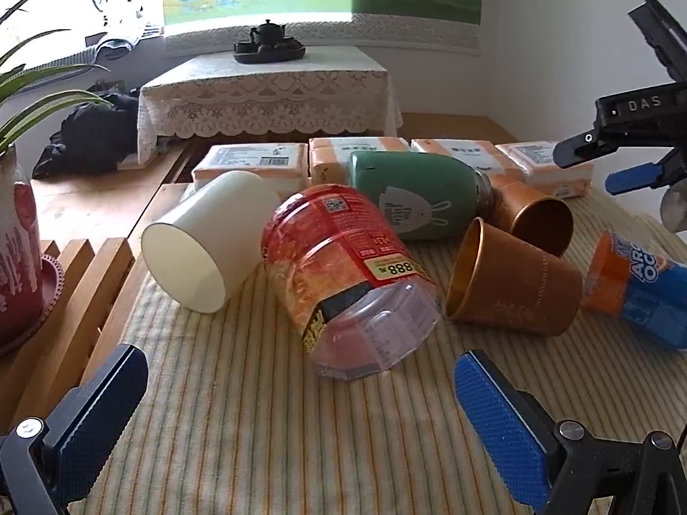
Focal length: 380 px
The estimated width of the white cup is 2.7 in.
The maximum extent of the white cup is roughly 4.4 in.
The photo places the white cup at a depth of 8.9 in.
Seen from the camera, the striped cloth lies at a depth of 6.3 in.
